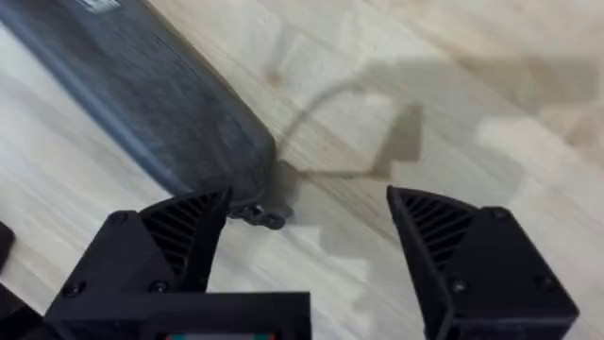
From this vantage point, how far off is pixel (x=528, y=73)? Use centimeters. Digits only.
23.3
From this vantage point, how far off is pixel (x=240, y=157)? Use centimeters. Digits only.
24.2
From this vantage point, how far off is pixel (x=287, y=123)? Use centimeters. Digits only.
27.8
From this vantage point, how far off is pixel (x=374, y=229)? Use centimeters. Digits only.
28.4
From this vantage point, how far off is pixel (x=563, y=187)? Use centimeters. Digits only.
24.7
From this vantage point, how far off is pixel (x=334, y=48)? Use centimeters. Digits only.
25.6
